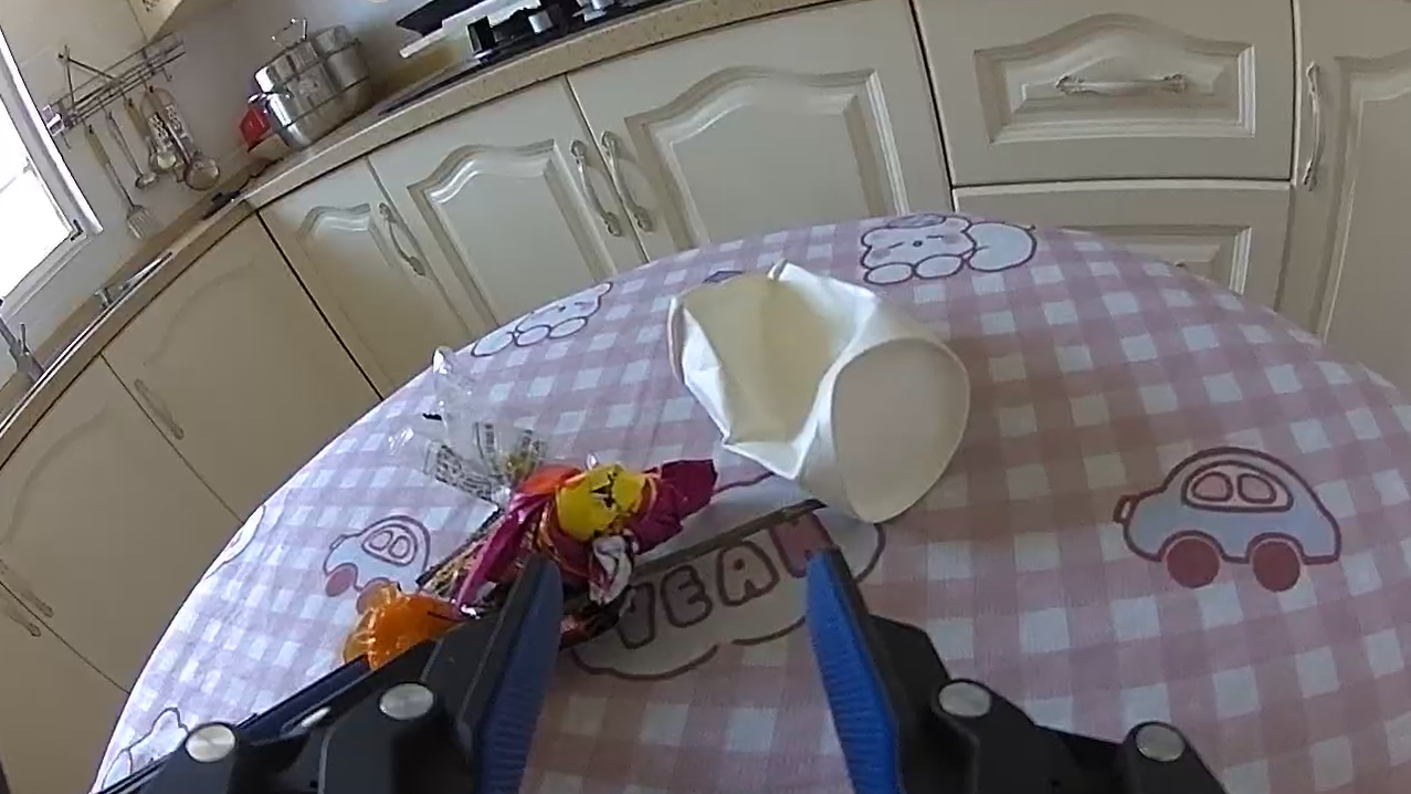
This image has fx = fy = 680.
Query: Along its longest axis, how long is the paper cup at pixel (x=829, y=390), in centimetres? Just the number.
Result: 9.6
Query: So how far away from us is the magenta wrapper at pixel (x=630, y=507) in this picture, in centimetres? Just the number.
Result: 17.9
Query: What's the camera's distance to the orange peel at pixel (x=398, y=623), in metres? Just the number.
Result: 0.174
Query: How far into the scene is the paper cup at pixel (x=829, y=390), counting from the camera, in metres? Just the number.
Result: 0.166
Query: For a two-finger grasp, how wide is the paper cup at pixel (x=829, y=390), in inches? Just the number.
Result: 2.4
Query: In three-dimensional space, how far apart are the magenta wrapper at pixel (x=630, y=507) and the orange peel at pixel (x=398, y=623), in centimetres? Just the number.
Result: 7.5
